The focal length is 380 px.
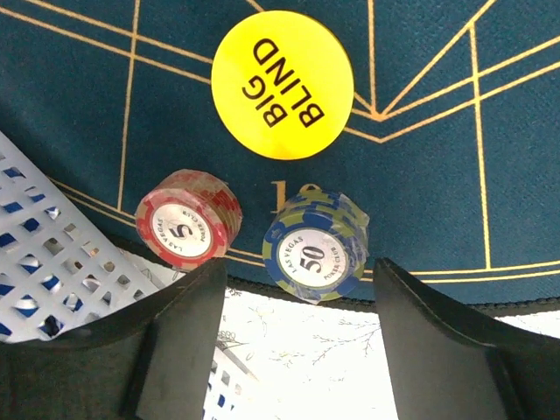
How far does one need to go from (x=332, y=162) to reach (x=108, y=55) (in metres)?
0.10

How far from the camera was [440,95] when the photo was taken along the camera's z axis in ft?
0.40

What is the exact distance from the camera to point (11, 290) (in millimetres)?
134

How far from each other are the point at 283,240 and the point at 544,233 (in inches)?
3.90

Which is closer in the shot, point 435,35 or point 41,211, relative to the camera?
point 435,35

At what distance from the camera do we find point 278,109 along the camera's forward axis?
0.13 meters

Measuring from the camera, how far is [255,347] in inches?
8.60

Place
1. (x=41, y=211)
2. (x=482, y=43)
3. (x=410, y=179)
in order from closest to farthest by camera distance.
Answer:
(x=482, y=43) < (x=410, y=179) < (x=41, y=211)

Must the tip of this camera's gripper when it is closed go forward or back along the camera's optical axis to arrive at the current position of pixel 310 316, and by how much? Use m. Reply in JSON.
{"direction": "forward", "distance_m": 0.046}

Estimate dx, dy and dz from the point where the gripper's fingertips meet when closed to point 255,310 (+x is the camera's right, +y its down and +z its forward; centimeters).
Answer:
(-2.1, 3.3, 5.4)

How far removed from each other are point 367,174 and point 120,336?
10.2cm

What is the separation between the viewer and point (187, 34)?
0.444 ft

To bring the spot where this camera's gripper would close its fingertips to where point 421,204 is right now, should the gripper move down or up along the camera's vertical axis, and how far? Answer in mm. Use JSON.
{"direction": "up", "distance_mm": 23}

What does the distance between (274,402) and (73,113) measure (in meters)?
0.20

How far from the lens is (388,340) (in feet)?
0.41

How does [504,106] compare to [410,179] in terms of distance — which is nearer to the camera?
[504,106]

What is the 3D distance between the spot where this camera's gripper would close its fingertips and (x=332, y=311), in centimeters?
5.3

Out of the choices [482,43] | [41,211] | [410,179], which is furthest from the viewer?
[41,211]

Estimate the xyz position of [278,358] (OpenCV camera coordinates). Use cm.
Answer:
(0.0, 8.6, 21.8)

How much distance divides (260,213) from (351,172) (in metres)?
0.04

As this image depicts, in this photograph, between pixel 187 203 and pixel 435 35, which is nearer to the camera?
pixel 435 35

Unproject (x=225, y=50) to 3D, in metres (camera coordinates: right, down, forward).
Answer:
(-0.018, -0.054, 0.129)

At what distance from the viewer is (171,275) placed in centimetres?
19.9

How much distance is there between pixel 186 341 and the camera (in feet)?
0.33

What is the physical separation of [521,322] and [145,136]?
0.18 meters

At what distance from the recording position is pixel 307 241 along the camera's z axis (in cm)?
14.0

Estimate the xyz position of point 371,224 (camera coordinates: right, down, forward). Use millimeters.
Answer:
(38, 6, 153)
